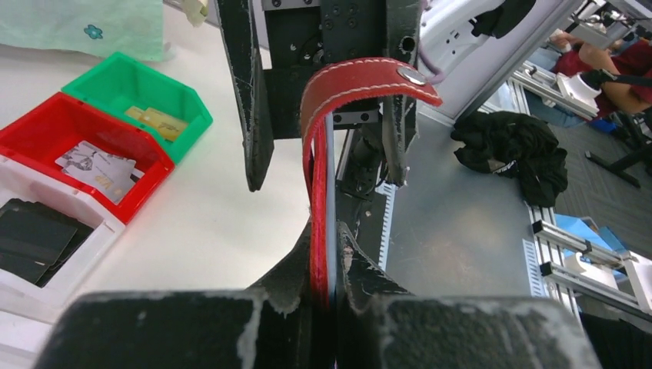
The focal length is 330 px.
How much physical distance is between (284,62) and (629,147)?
474.8cm

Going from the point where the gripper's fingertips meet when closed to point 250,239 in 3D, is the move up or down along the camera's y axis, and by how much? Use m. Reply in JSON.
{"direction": "down", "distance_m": 0.069}

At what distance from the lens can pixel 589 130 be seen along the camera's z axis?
3479mm

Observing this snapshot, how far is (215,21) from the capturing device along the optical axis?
801 mm

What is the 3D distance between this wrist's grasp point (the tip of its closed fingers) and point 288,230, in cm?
43.3

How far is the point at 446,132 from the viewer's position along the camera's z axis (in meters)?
0.90

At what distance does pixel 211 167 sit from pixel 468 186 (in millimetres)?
593

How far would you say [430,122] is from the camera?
0.90m

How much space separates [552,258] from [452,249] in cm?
29.1

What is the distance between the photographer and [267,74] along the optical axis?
222 millimetres

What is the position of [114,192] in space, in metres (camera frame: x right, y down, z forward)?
(-0.320, 0.011, 0.487)

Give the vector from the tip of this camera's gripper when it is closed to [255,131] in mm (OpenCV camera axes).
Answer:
(-39, -47, 29)

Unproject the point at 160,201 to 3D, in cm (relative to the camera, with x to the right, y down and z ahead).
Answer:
(-26.8, 2.6, 51.7)

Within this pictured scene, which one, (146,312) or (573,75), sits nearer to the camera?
(146,312)

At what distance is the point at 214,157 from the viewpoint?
0.59m

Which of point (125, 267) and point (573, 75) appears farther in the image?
point (573, 75)

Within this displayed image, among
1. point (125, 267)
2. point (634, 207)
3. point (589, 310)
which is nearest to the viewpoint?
point (125, 267)

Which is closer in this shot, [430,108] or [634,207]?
[430,108]

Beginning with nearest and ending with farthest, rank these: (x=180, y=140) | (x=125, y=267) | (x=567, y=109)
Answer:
1. (x=125, y=267)
2. (x=180, y=140)
3. (x=567, y=109)

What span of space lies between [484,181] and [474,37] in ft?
1.53

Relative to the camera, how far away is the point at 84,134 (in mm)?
513

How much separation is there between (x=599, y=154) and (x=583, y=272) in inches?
128.19

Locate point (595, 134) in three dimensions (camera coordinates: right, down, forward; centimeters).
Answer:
(277.8, -53.2, 346.1)

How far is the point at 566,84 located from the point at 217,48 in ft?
4.33

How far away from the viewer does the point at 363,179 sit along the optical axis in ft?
2.23

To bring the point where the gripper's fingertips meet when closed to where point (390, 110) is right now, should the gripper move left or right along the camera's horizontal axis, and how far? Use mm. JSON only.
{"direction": "right", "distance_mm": 34}

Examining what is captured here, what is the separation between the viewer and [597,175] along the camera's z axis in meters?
2.98
